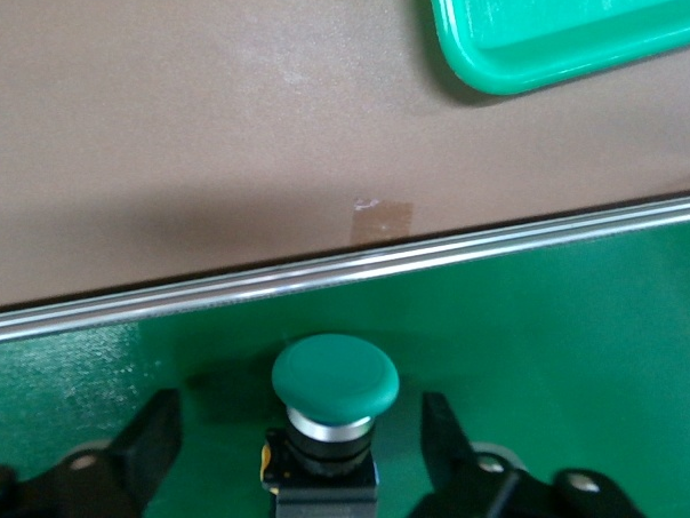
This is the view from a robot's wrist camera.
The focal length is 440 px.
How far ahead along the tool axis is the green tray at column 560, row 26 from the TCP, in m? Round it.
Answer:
0.06 metres
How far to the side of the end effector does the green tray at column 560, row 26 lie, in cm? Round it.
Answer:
right by 12 centimetres
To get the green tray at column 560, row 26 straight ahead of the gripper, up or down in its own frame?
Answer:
up
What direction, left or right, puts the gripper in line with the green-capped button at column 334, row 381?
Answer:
right
